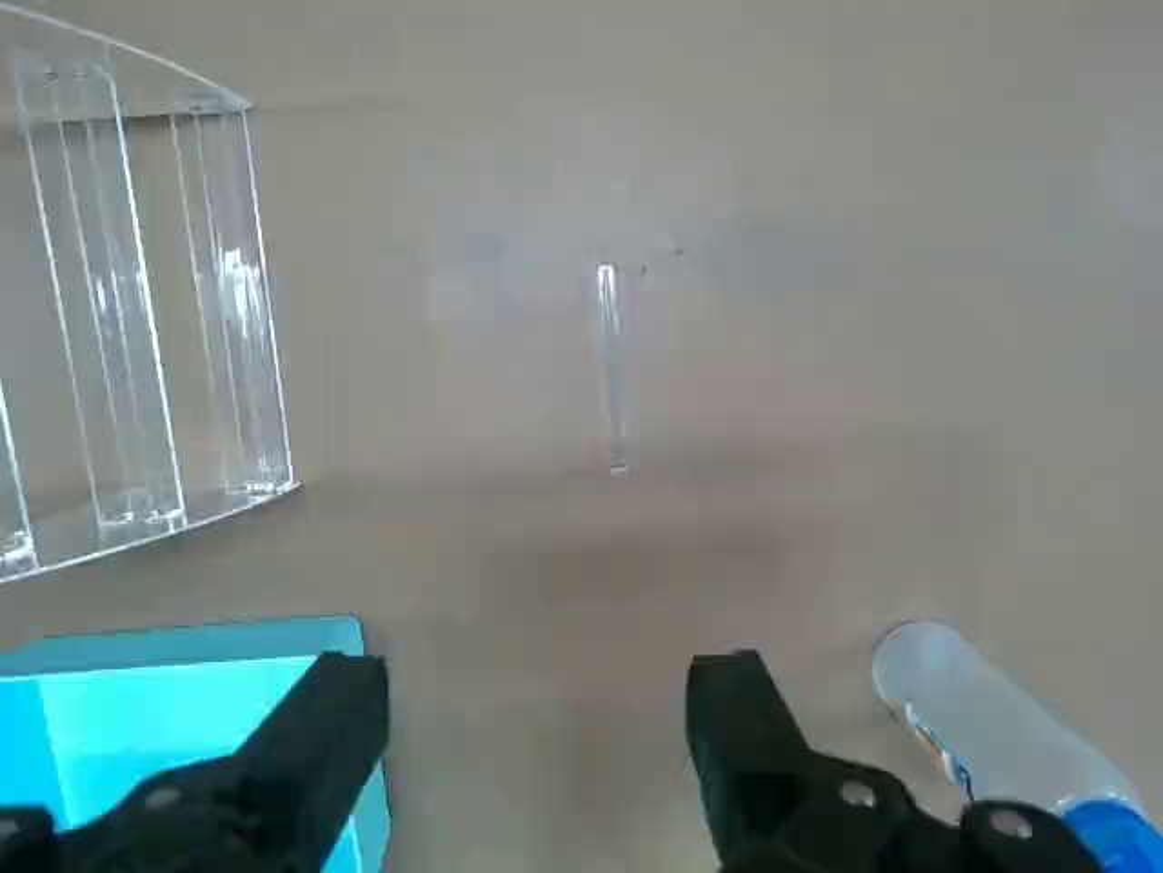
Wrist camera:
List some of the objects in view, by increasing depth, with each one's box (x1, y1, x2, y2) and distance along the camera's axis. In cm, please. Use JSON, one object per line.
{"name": "clear plastic bottle", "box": [872, 620, 1163, 873], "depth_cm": 45.6}
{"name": "clear plastic tube", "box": [18, 62, 185, 527], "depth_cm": 56.4}
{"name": "clear plastic tube", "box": [171, 107, 293, 495], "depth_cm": 56.5}
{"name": "clear plastic tube", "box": [596, 264, 631, 475], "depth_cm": 59.1}
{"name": "clear acrylic rack", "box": [0, 2, 296, 580], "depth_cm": 59.6}
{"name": "clear plastic tube", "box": [0, 386, 36, 578], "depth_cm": 60.1}
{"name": "blue plastic box", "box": [0, 617, 391, 873], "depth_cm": 63.7}

